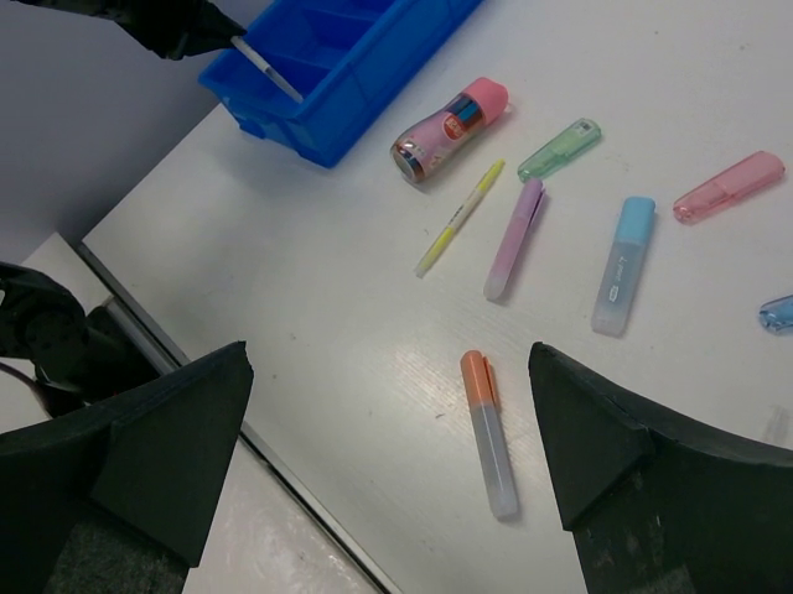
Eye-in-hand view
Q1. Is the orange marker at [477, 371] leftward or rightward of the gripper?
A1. Right

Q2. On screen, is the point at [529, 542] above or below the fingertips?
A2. Below

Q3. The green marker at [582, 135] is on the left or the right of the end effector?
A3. Right

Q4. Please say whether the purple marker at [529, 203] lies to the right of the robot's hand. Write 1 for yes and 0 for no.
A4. 1

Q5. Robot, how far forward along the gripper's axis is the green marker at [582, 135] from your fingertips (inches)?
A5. Approximately 12.4 in

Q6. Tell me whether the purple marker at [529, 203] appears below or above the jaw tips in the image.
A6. Above

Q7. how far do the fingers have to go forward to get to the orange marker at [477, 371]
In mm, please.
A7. Approximately 108 mm

